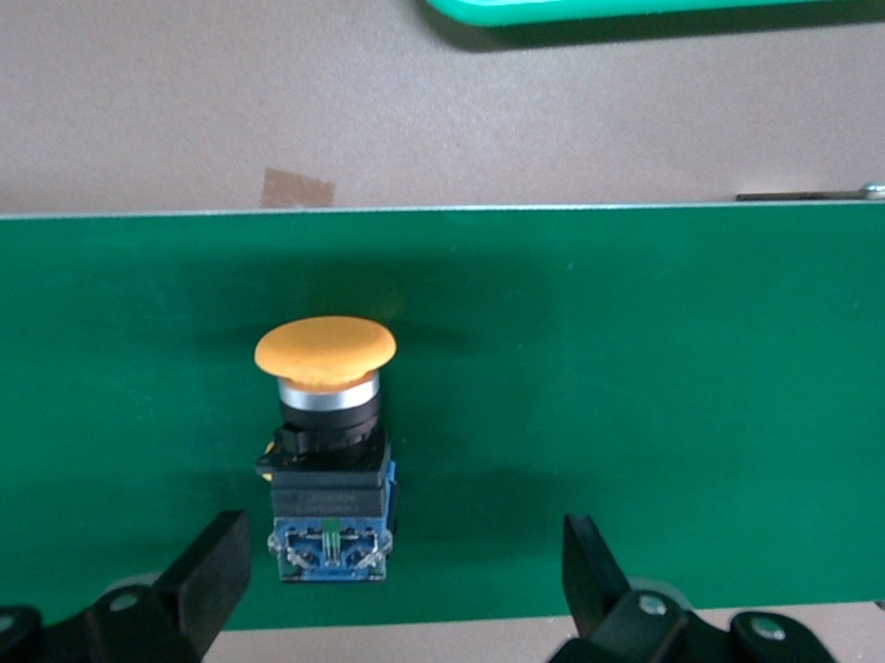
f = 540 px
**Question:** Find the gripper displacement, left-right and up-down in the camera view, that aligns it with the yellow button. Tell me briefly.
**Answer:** 22 mm to the left and 56 mm up, then it's aligned.

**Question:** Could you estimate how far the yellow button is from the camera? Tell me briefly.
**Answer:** I'd say 148 mm.

